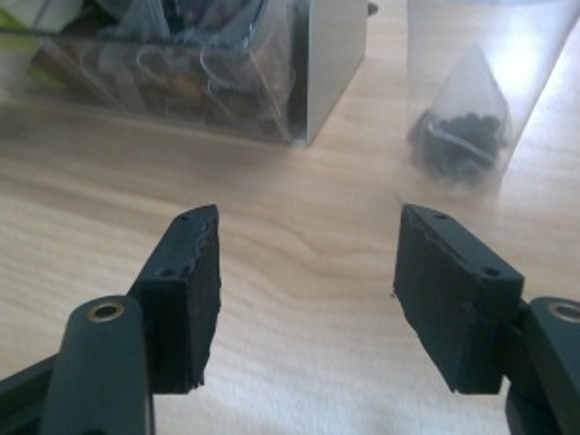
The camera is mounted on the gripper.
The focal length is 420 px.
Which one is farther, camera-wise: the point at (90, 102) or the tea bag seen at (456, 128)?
the point at (90, 102)

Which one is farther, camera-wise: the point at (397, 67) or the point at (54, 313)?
the point at (397, 67)

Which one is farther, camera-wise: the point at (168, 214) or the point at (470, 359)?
the point at (168, 214)

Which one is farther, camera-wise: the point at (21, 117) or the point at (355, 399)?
the point at (21, 117)

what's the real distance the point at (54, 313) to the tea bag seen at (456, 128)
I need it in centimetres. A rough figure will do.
20 centimetres

